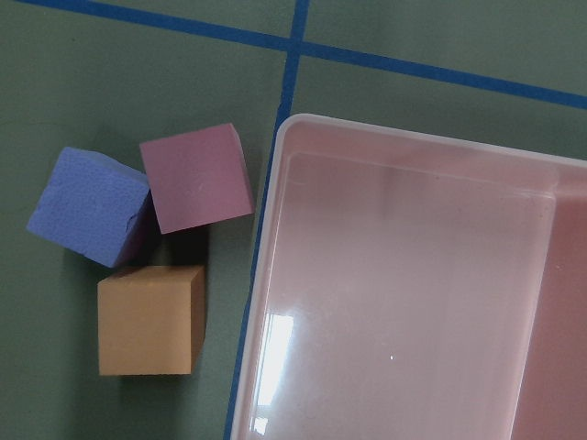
**Question:** Please tell me the depth of the purple cube at (x=88, y=205) as seen from the camera.
**Answer:** Approximately 26.2 centimetres.

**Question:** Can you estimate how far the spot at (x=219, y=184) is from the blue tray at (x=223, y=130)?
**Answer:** I don't see the blue tray anywhere in the frame.

